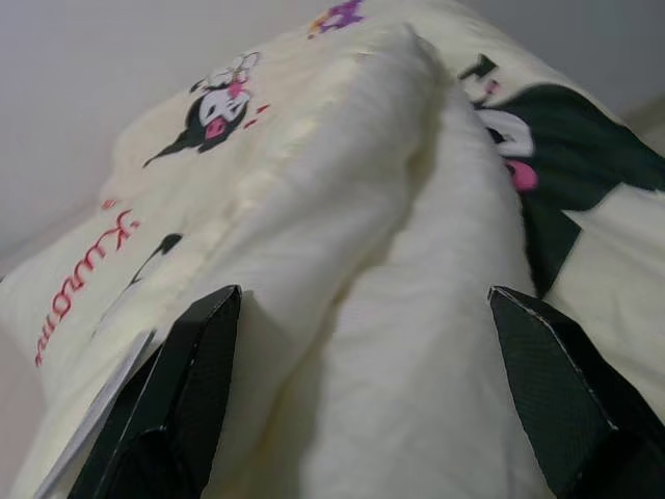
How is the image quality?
Dim and slightly blurry
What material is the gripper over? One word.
Fabric
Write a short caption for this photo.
Black gripper fingers reach toward rumpled cream fabric printed with cartoon characters.
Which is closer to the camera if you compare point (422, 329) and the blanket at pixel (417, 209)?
point (422, 329)
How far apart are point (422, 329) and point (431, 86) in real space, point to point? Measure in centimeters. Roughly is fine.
about 18 cm
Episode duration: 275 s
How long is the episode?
The episode lasts 275 seconds.
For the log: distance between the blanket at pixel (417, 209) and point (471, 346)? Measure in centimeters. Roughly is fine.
about 8 cm
